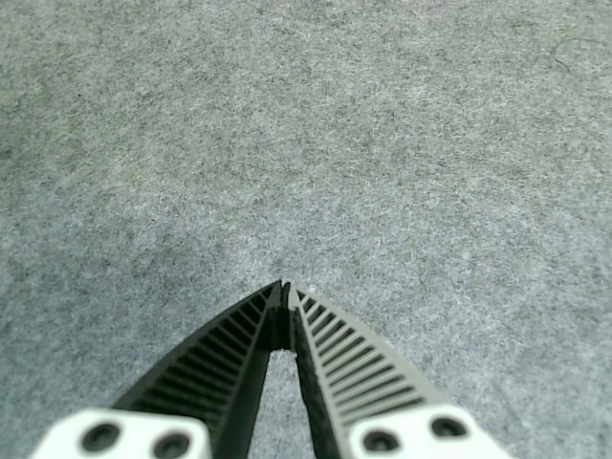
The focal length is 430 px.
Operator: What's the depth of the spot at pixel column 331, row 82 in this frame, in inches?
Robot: Approximately 8.9 in.
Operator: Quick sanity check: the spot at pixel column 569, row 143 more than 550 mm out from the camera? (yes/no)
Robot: No.
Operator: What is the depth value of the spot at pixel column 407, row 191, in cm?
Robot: Approximately 20.7 cm.
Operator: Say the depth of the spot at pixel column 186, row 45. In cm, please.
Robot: Approximately 22.9 cm.
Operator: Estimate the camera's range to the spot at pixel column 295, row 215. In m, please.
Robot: Approximately 0.201 m.
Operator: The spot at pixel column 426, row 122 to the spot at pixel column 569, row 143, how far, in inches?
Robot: Approximately 2.9 in.
